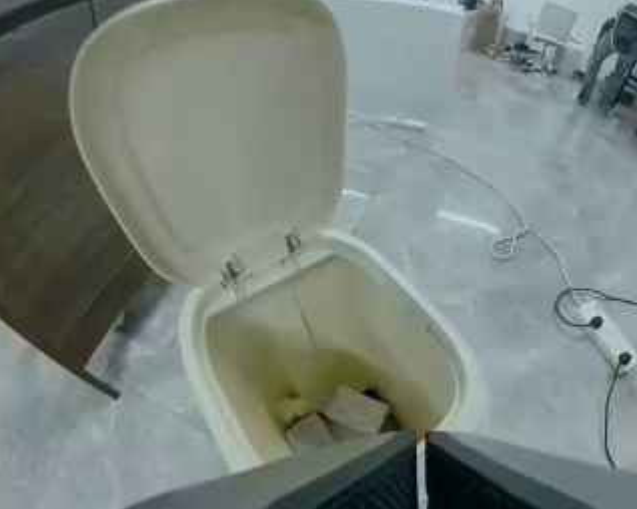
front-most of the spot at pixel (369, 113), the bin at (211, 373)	The bin at (211, 373)
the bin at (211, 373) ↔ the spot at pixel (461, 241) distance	32.5 inches
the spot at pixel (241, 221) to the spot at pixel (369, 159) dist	40.7 inches
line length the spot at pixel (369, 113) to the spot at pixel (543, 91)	82.3 inches
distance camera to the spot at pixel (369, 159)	48.3 inches
